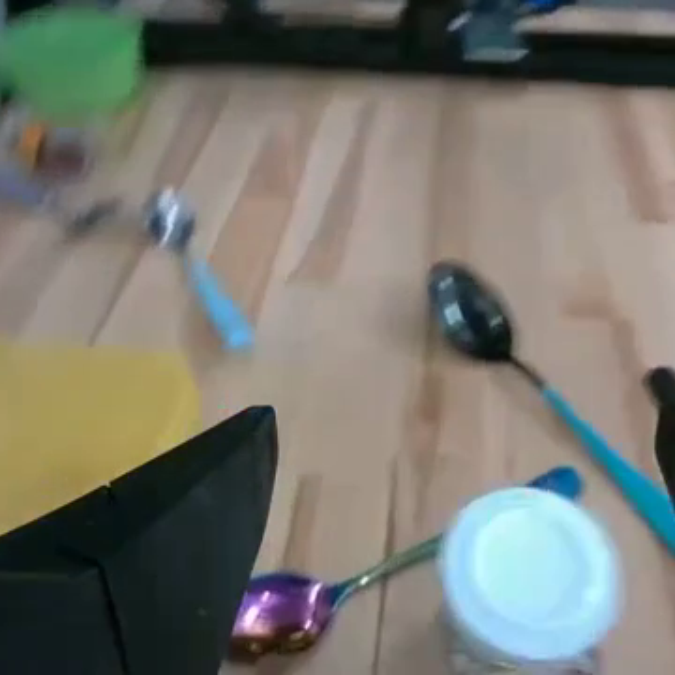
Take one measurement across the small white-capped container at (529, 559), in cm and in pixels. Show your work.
Actual size ~ 4.4 cm
Edges: (443, 582), (619, 579)
Size in pixels = sqrt((619 - 443)**2 + (582 - 579)**2) = 176 px
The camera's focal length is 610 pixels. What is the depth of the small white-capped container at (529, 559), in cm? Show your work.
Distance from the camera = focal length * actual size / size in pixels = 610 * 4.4 / 176 = 15.2 cm
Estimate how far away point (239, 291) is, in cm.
37.3
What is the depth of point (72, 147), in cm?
43.5
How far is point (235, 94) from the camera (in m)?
0.541
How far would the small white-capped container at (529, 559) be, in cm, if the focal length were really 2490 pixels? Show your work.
Distance from the camera = focal length * actual size / size in pixels = 2490 * 4.4 / 176 = 62.2 cm
